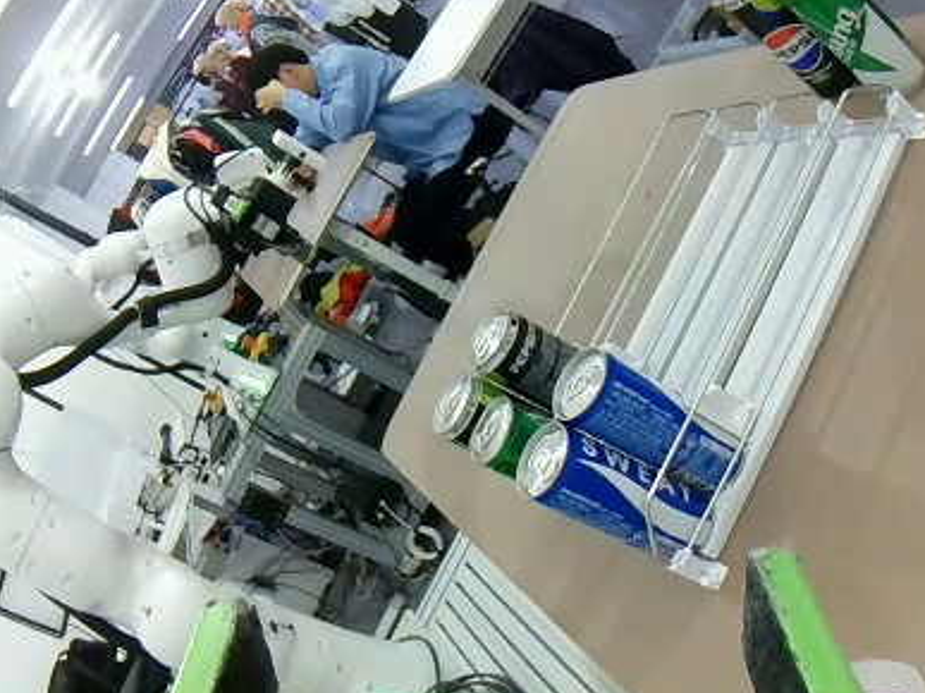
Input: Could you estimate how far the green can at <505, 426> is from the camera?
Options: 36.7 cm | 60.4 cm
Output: 60.4 cm
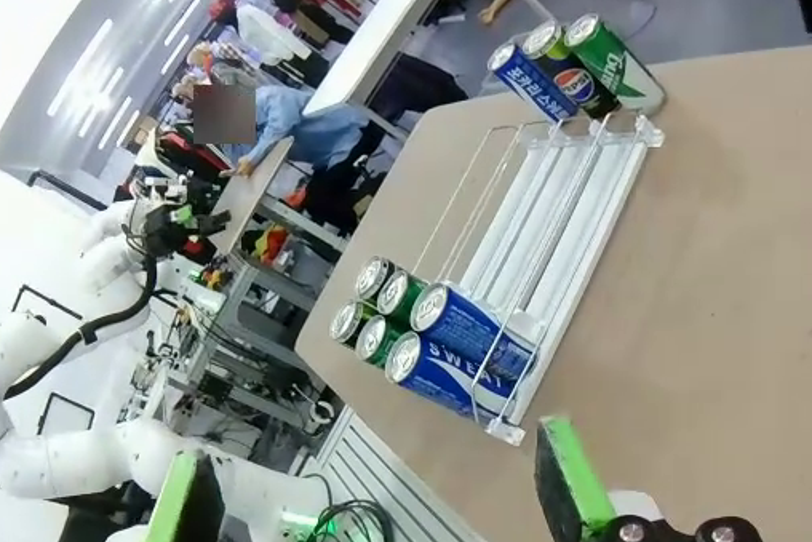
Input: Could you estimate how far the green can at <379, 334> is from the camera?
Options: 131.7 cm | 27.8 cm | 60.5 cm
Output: 60.5 cm
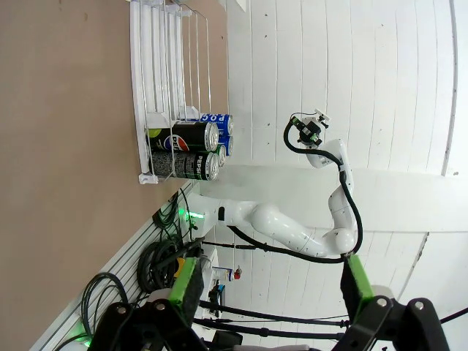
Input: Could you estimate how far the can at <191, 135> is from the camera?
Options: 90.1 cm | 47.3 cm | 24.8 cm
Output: 47.3 cm
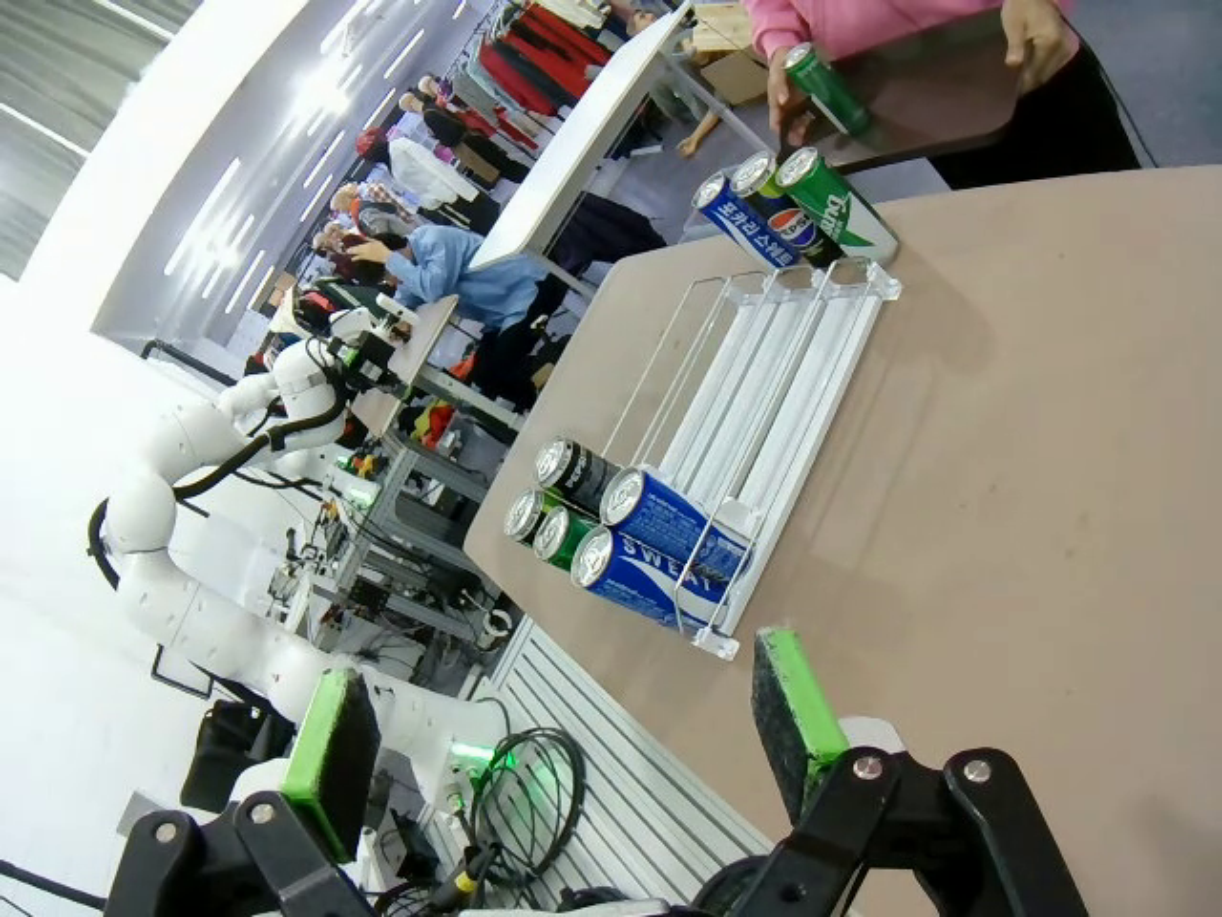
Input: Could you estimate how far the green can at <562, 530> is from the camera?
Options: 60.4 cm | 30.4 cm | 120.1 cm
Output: 60.4 cm
